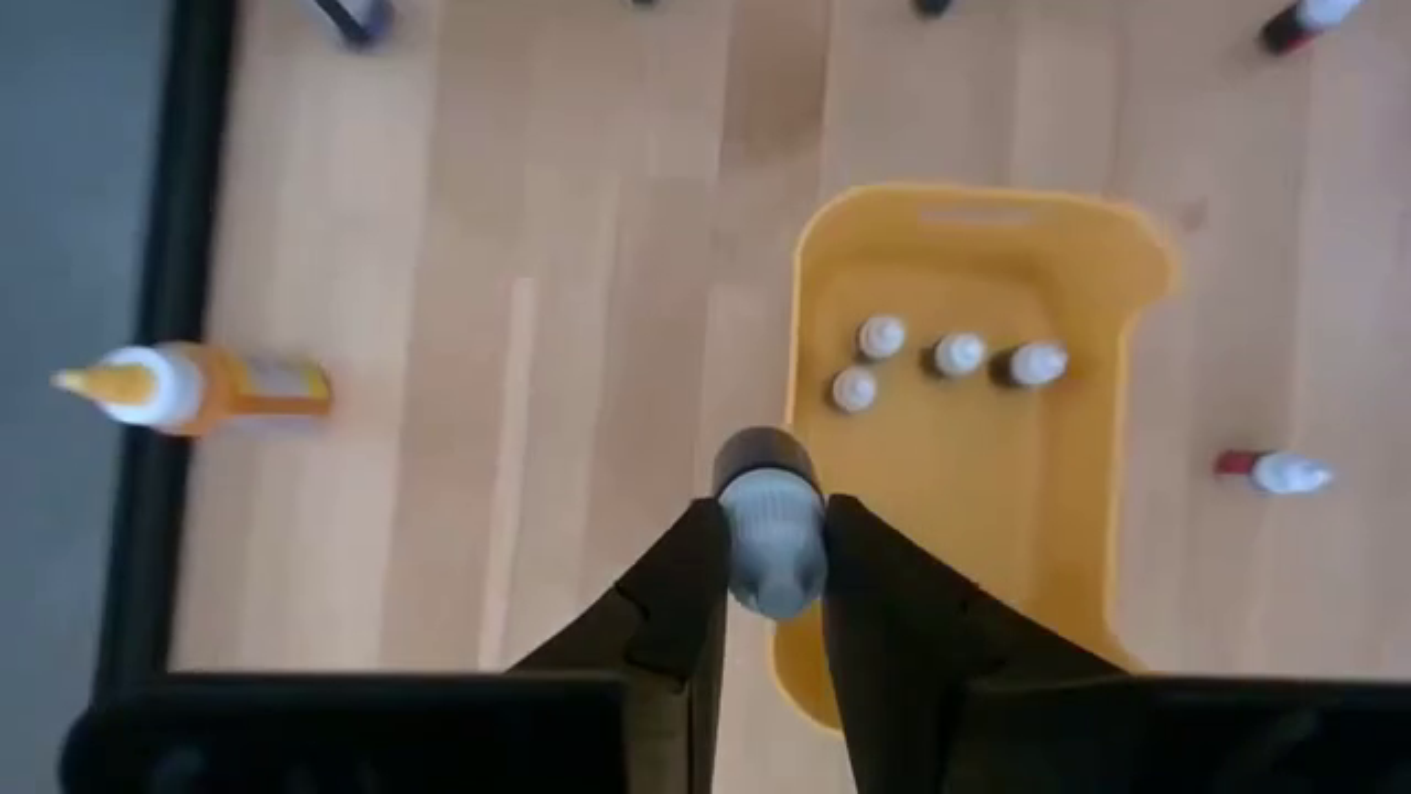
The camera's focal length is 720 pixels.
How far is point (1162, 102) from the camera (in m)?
0.34
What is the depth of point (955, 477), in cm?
33.5
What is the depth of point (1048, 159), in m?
0.34
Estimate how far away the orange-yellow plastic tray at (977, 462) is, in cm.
30.7
